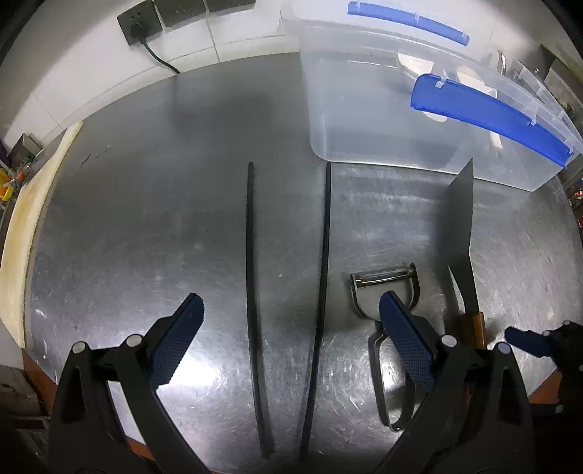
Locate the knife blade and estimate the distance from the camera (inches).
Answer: (463, 218), 7.3 inches
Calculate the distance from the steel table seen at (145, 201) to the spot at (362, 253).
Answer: Around 10.3 inches.
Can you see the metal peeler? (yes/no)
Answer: yes
